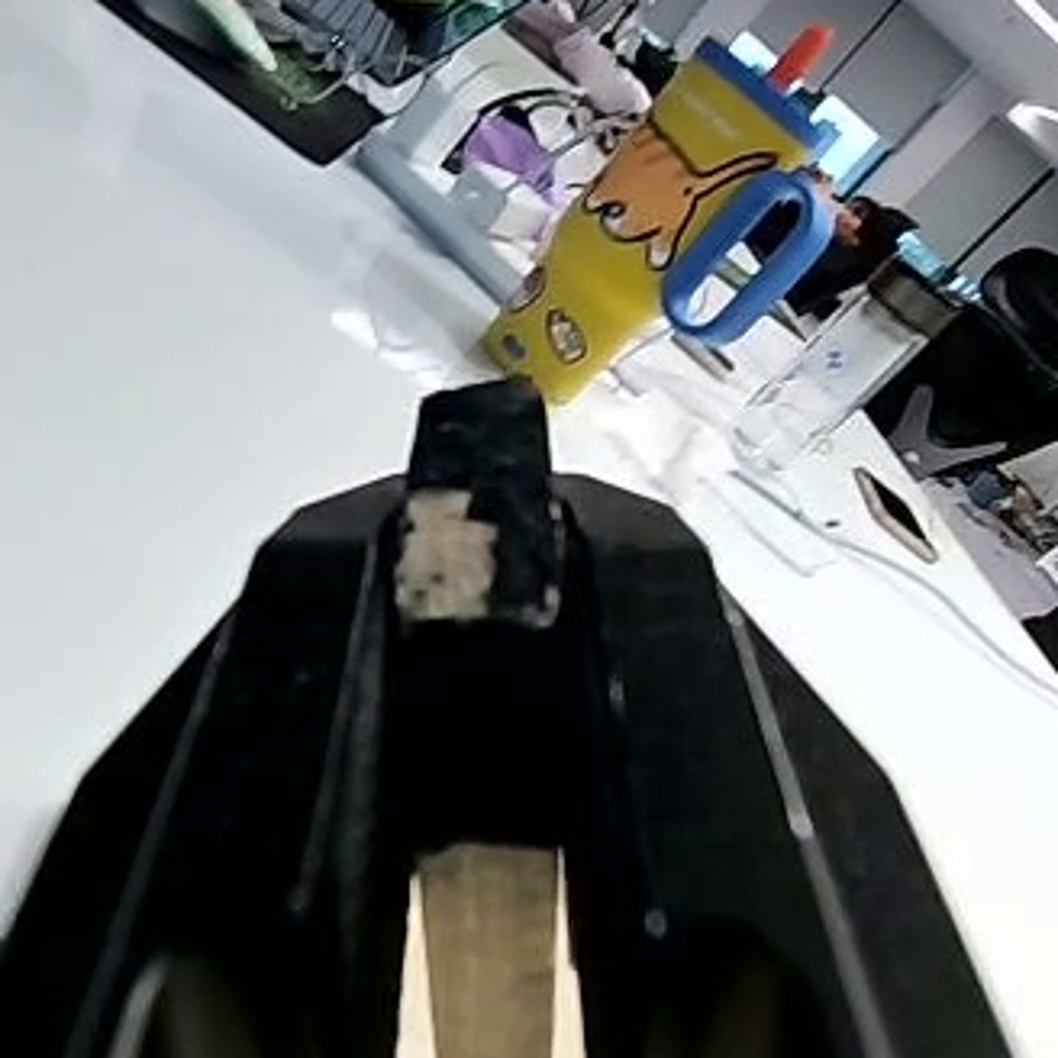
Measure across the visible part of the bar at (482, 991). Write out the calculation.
True span: about 1.1 cm
Endpoints: (430, 991), (556, 991)
Apparent span = 556 - 430 = 126 px
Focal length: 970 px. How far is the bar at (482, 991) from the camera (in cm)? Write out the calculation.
Depth = focal length * true span / apparent span = 970 * 1.1 / 126 = 8.5 cm
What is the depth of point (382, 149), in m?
0.680
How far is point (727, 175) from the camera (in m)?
0.495
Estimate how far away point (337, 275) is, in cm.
49.9
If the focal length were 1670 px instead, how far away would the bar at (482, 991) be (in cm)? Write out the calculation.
Depth = focal length * true span / apparent span = 1670 * 1.1 / 126 = 14.6 cm
